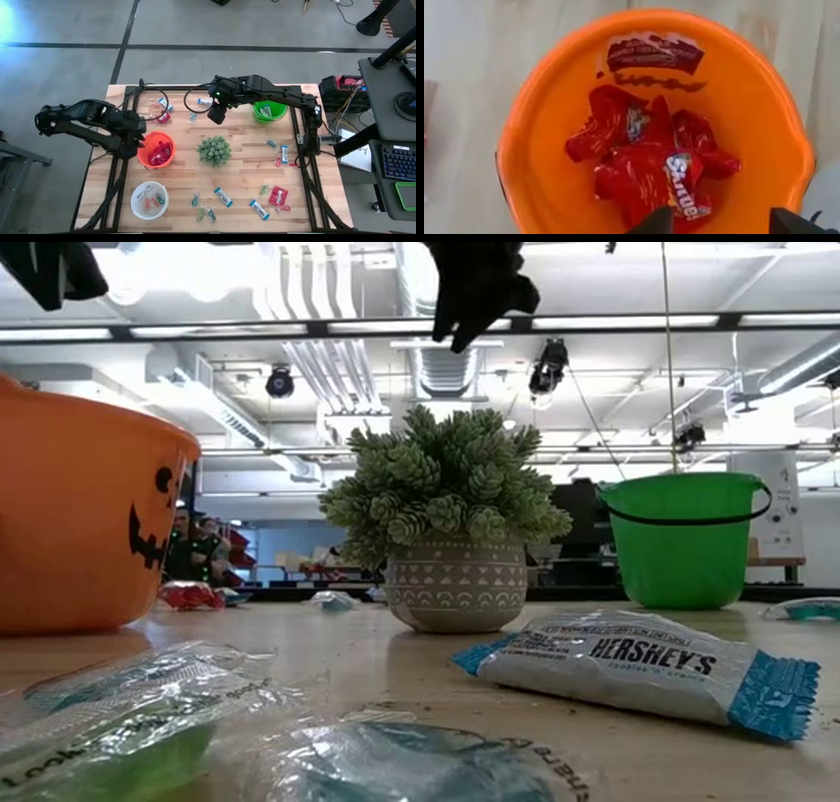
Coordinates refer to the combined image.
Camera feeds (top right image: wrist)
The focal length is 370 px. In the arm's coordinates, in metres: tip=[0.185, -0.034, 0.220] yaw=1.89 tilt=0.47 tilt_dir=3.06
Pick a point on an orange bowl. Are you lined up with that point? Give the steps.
Orange bowl: pixel (536, 120)
Going straight down, the gripper lands at: (651, 200)
Offset right in the image ≈ -0.074 m
Offset up in the image ≈ 0.047 m
Image right, in the arm's axes = (cos(yaw), sin(yaw)) = (cos(1.89), sin(1.89)) = (-0.314, 0.949)
Image up, in the arm's axes = (-sin(yaw), cos(yaw)) = (-0.949, -0.314)
Move = offset right × image right + offset up × image up = -0.074 × (-0.314, 0.949) + 0.047 × (-0.949, -0.314) = (-0.021, -0.085) m
New position = tip + move = (0.185, -0.034) + (-0.021, -0.085) = (0.164, -0.119) m
Length of the move = √((-0.021)² + (-0.085)²) = 0.088 m
Lined up (within 0.02 m)? 0.088 ≥ 0.02, so no
